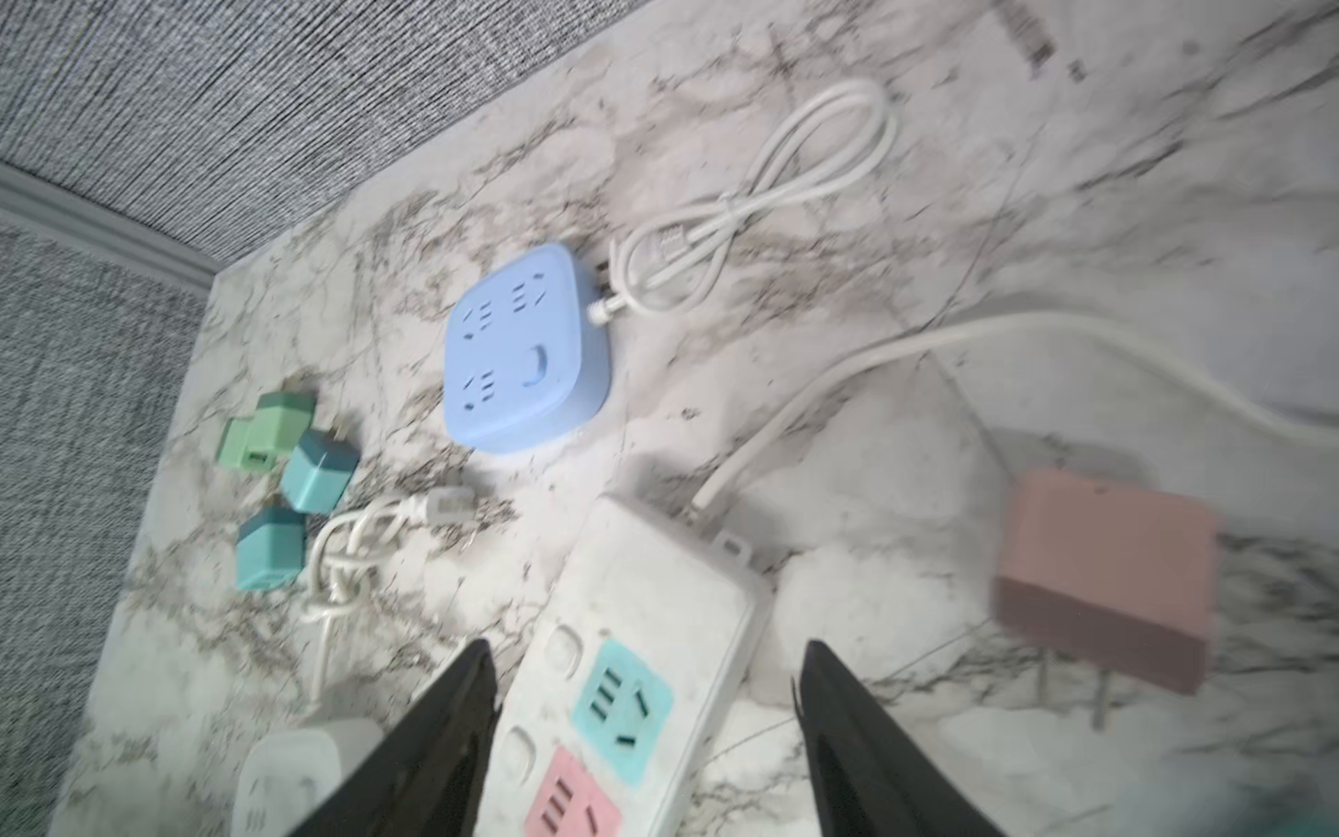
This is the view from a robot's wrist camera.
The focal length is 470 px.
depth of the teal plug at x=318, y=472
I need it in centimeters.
The camera is 33.0 centimeters from the teal plug at x=318, y=472.
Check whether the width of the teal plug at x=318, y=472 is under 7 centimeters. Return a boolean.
true
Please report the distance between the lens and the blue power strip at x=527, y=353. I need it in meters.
It's roughly 0.243 meters from the lens.
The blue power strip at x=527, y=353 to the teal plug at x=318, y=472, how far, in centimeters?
Roughly 20.4 centimeters in a straight line.
